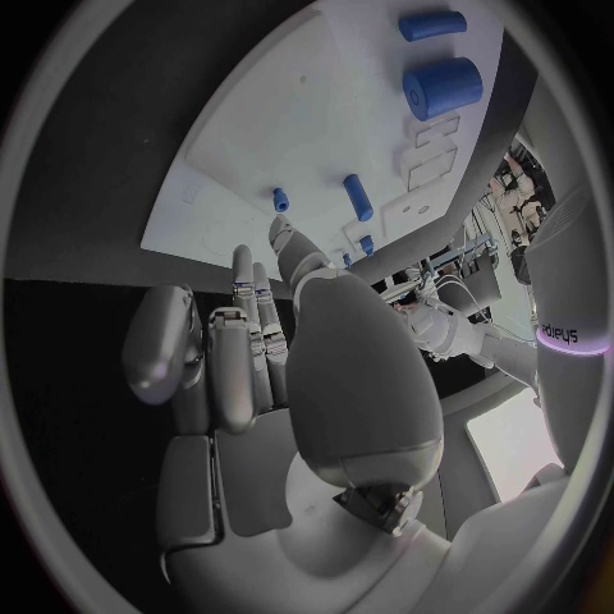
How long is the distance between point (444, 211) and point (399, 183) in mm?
222

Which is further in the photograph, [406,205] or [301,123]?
[406,205]

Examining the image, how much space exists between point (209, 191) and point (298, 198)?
0.09m

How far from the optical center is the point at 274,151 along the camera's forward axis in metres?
0.11

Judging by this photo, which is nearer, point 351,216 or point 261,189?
point 261,189

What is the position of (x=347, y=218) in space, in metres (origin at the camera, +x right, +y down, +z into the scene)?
(0.065, -0.101, 0.232)

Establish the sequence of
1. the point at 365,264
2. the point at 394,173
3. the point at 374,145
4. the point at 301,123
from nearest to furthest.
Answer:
1. the point at 301,123
2. the point at 374,145
3. the point at 394,173
4. the point at 365,264

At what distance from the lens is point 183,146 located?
0.271 feet

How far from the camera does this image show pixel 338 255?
336mm

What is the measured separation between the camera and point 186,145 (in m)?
0.08

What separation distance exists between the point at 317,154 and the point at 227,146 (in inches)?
3.00

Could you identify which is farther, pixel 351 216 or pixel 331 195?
pixel 351 216

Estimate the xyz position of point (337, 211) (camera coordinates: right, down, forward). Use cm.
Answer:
(4.6, -9.9, 21.2)

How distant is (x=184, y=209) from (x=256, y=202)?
0.231 feet

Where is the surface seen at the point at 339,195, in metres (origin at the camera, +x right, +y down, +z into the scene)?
(0.044, -0.104, 0.184)

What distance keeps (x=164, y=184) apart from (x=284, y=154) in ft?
0.33

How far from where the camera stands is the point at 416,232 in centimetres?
36.0

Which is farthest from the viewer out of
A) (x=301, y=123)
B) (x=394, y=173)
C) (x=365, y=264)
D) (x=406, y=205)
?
(x=365, y=264)

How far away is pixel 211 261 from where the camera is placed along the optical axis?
21.4 centimetres

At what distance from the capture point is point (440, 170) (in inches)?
5.67

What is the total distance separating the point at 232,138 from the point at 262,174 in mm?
41

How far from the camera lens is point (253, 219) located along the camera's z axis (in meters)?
0.18

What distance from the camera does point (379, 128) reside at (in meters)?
0.11
